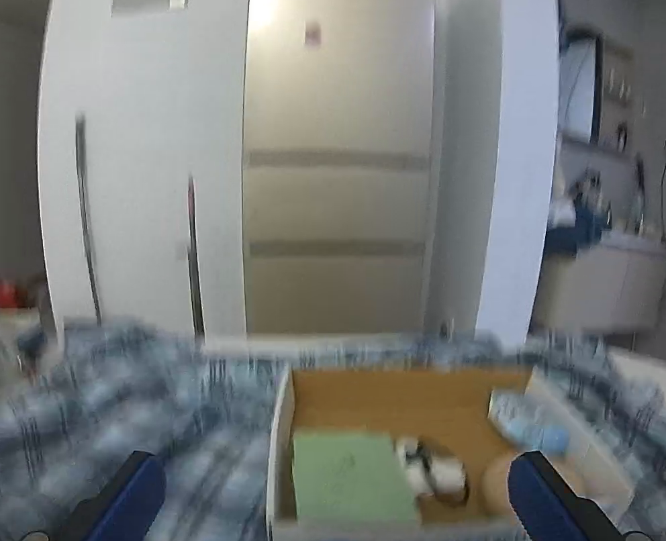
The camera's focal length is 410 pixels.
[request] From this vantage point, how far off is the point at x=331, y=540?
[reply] About 18.1 centimetres
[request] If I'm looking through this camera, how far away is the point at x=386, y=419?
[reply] About 34.5 centimetres
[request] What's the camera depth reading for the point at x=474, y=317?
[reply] About 141.3 centimetres
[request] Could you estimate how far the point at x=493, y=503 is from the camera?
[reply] About 22.9 centimetres
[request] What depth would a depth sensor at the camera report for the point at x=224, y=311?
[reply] About 169.3 centimetres
